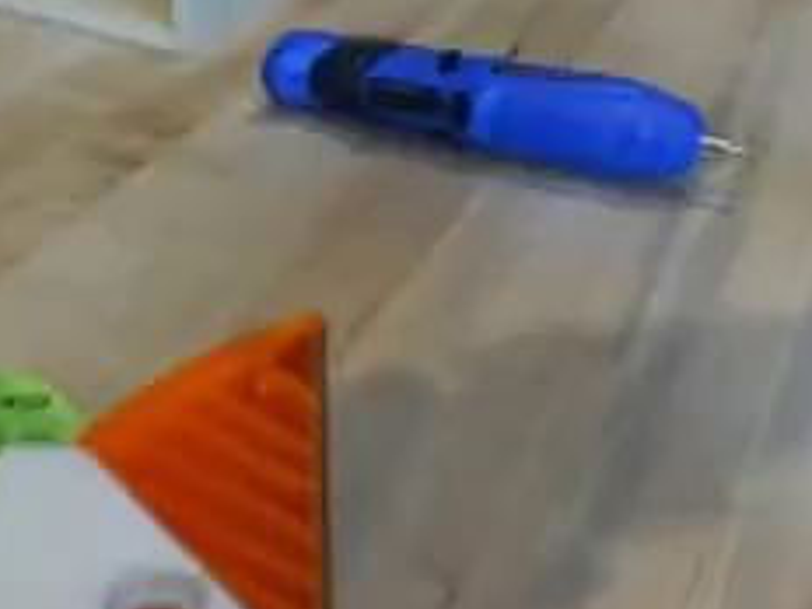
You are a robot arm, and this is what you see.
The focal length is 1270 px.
How long is it, the blue screwdriver?
205 millimeters.
will need to grip the blue screwdriver, how wide is it
43 millimeters.
i need the depth for the blue screwdriver
560 millimeters.
